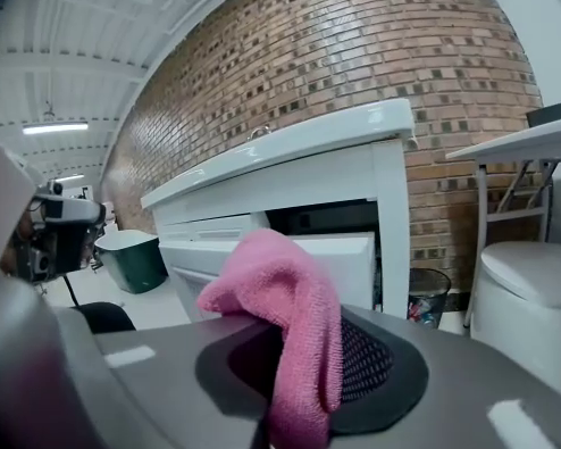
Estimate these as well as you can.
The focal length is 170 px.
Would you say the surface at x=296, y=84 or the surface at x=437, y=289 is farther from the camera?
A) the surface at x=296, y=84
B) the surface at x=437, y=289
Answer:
A) the surface at x=296, y=84
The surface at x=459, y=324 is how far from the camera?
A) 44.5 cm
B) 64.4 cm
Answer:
A) 44.5 cm
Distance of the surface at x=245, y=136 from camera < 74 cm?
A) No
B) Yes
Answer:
A) No
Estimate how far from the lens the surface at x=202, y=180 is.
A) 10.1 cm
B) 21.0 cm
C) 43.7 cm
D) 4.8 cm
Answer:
C) 43.7 cm
